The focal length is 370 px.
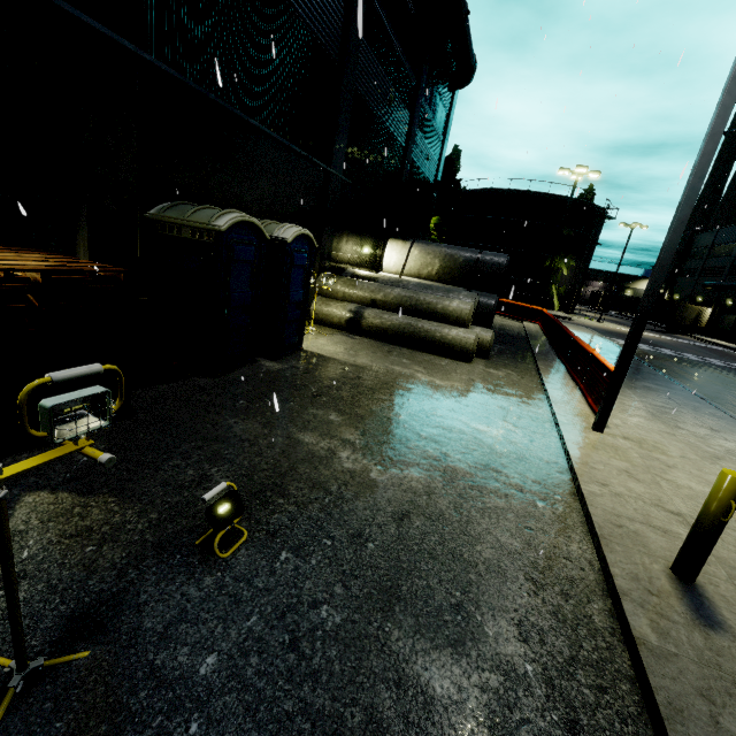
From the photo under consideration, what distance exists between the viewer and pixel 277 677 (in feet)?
7.79

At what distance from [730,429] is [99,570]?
12.6 meters

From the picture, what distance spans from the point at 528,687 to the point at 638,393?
10945 millimetres

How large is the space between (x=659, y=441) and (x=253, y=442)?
779 cm

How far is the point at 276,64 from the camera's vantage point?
29.9 feet

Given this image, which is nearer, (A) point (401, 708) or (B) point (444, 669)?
(A) point (401, 708)

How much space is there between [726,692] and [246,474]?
446 cm

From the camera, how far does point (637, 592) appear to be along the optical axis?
134 inches

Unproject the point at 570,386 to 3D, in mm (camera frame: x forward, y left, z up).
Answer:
(10312, -5688, -532)

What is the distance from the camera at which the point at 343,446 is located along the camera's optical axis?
530cm

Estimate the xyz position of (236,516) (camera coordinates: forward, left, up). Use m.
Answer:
(3.18, 1.14, -1.29)

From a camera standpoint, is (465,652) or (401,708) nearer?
(401,708)

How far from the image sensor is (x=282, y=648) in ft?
8.37

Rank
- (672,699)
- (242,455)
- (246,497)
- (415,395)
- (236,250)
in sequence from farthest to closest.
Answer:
1. (415,395)
2. (236,250)
3. (242,455)
4. (246,497)
5. (672,699)

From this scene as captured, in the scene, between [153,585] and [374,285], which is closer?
[153,585]

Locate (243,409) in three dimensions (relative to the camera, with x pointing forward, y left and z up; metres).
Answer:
(5.85, 1.98, -0.67)

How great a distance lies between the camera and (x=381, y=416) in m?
6.52

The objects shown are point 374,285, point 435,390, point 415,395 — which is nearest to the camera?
point 415,395

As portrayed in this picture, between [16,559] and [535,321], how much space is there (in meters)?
26.6

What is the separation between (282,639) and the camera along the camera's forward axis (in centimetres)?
260

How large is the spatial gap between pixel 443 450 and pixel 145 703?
441cm

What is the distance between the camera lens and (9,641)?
2309 mm

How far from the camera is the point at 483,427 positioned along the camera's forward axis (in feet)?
22.6
